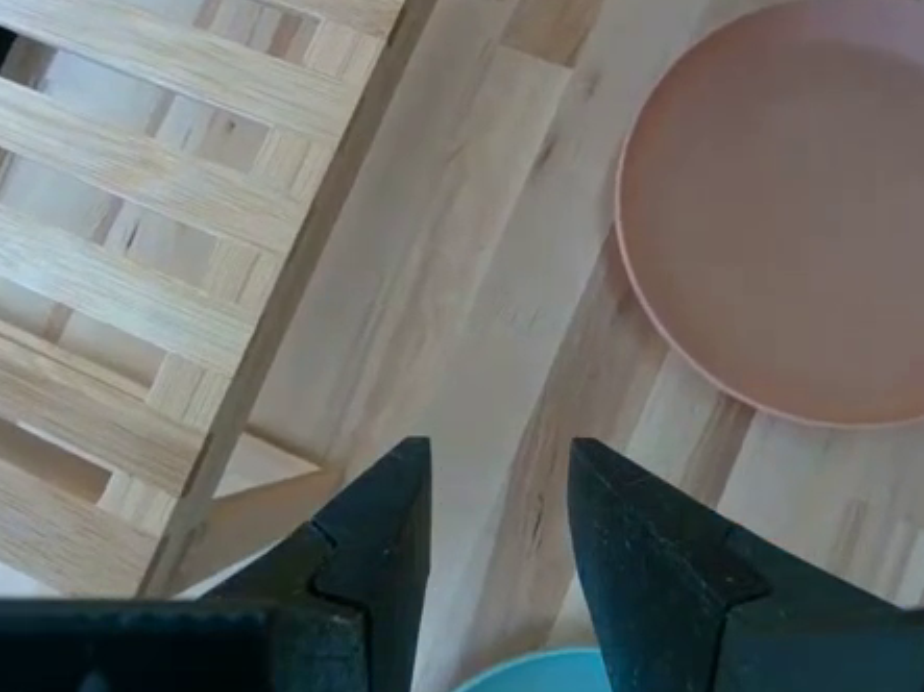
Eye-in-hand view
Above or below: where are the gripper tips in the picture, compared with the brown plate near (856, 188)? below
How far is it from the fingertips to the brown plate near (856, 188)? 10.7 inches
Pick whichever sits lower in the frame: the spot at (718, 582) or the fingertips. the spot at (718, 582)
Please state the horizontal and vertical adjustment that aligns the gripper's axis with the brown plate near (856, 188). 6.8 inches right, then 0.9 inches up
